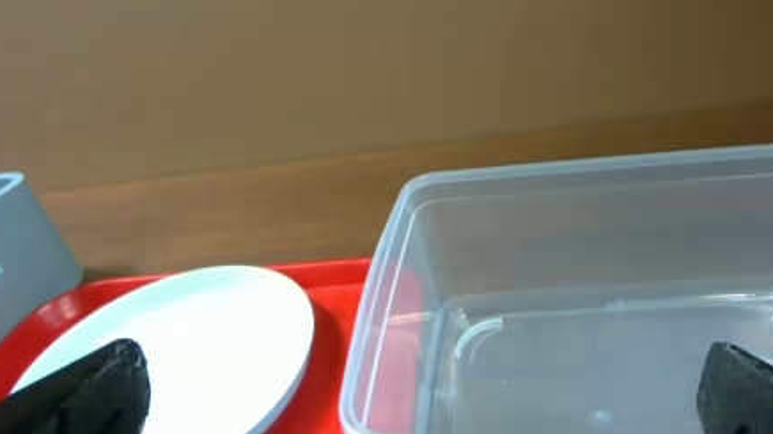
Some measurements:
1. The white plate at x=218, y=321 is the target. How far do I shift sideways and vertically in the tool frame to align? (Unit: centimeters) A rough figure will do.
It's 14 centimeters to the left and 20 centimeters down.
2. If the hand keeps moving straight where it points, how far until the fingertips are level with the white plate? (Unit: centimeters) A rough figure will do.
Around 24 centimeters to go.
